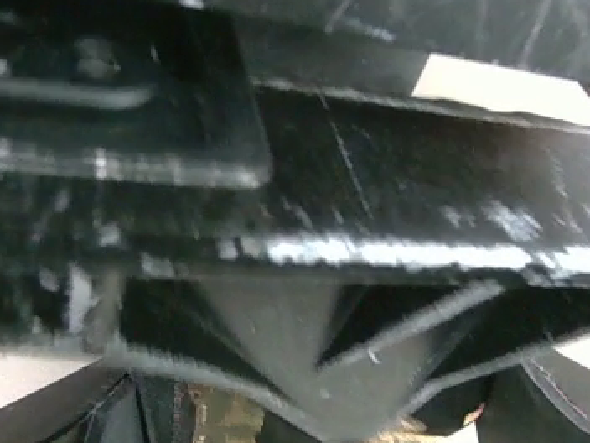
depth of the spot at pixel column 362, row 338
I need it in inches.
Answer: Roughly 3.0 inches from the viewpoint.
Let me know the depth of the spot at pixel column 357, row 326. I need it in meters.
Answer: That's 0.077 meters.
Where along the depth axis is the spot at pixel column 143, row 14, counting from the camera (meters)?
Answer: Depth: 0.046 meters.
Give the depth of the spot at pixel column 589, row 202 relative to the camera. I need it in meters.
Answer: About 0.062 meters.
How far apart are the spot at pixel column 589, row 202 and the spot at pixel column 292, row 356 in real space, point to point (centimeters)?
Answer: The distance is about 3.8 centimeters.
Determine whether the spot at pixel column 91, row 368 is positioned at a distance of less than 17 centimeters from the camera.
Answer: Yes.
